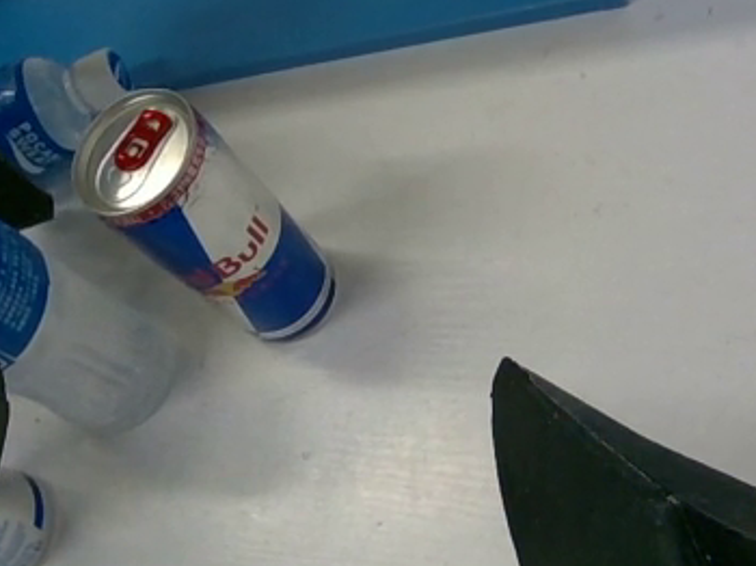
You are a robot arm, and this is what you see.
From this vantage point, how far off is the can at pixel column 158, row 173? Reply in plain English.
The can at pixel column 158, row 173 sits 29.3 cm from the camera.
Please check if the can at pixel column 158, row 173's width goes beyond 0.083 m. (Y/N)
N
